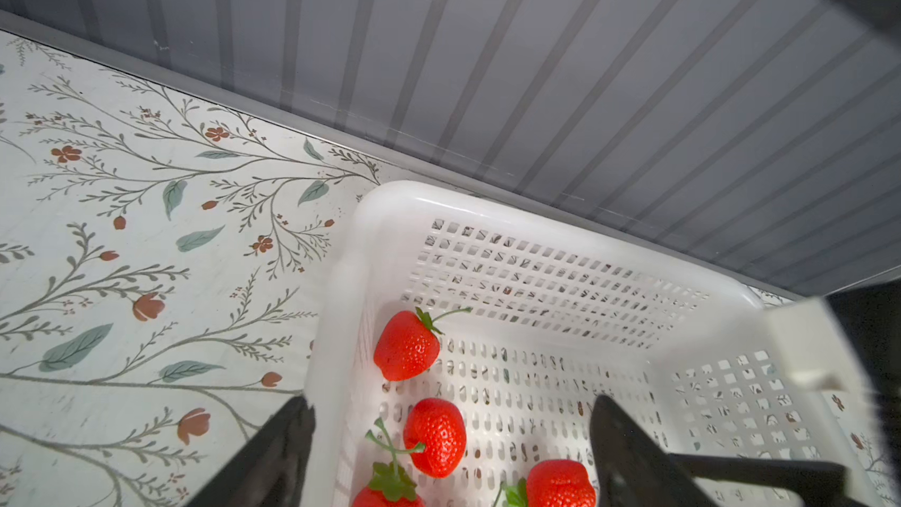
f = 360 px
The strawberry located at column 436, row 426 is at a depth of 8.2 in.
A grasp on the strawberry located at column 436, row 426 requires a jaw opening of about 1.4 in.
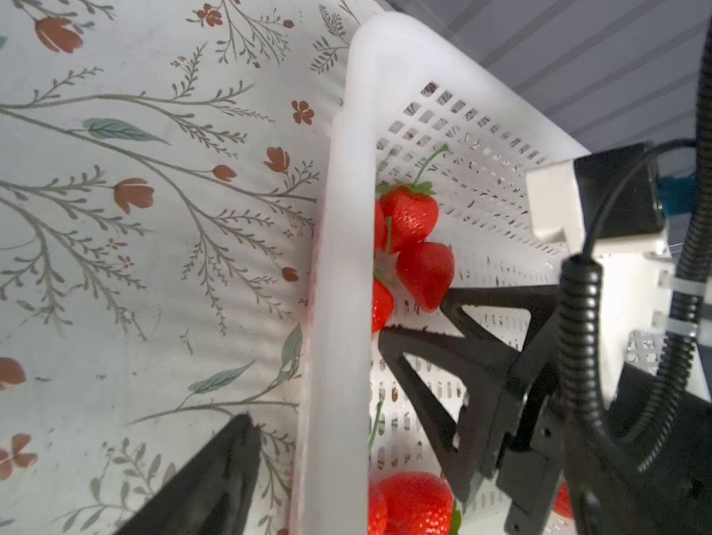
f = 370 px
The white basket is at a depth of 8.0 in.
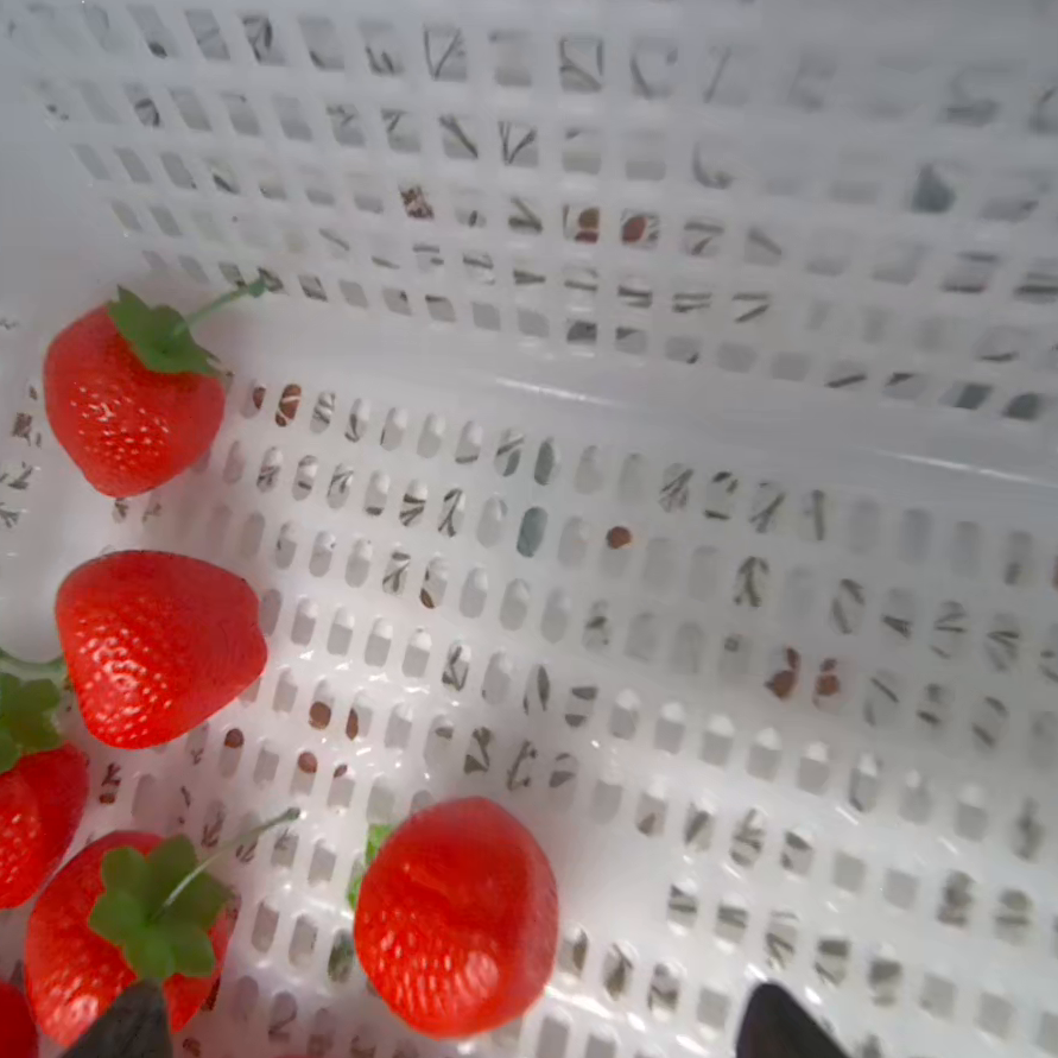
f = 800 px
The stem located at column 286, row 817 is at a depth of 7.4 in.
